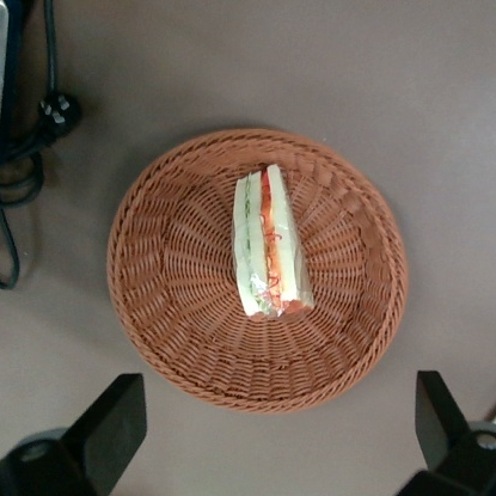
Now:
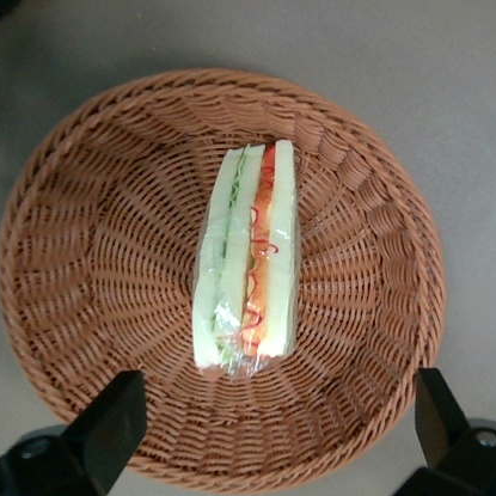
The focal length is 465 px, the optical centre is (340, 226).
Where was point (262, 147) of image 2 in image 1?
[259, 173]
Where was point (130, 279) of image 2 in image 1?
[194, 281]
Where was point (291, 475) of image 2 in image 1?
[330, 388]
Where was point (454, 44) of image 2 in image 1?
[373, 70]
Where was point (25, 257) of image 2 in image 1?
[126, 280]
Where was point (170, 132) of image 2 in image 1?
[197, 177]
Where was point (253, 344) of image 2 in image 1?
[277, 296]
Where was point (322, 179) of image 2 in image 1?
[304, 184]
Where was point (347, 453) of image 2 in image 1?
[364, 366]
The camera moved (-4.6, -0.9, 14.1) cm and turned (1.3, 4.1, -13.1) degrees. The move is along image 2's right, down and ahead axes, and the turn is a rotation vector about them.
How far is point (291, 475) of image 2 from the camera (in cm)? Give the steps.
Same point in image 1: (330, 388)
Lens distortion: small
Without the rotation = (330, 388) rotated by (-1.3, -4.1, 13.1) degrees = (258, 391)
Shift in y = 391 - 475 = -84 px
Pixels from centre = 391 - 226 = 165 px
Depth = (focal length * move down - pixels from centre * move ahead) / shift = (465 * (-0.9) - 165 * 14.1) / (-84) = (-418.5 - 2326.5) / (-84) = -2745 / (-84) = 32.7 cm
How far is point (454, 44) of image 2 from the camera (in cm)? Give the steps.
Same point in image 1: (373, 70)
Lens distortion: small
Without the rotation = (373, 70) rotated by (-1.3, -4.1, 13.1) degrees = (373, 90)
Shift in x = 373 - 454 = -81 px
Pixels from centre = 373 - 340 = 33 px
Depth = (focal length * move right - pixels from centre * move ahead) / shift = (465 * (-4.6) - 33 * 14.1) / (-81) = (-2139 - 465.3) / (-81) = -2604.3 / (-81) = 32.2 cm
